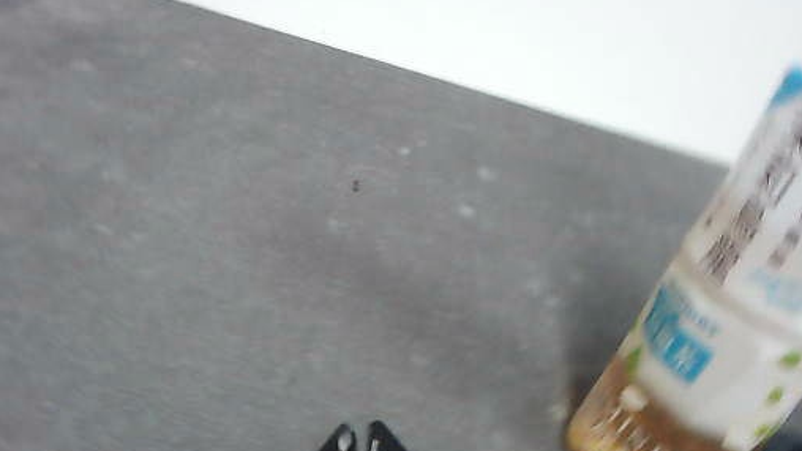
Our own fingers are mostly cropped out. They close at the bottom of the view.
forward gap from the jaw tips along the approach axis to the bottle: 111 mm.
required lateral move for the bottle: Right.
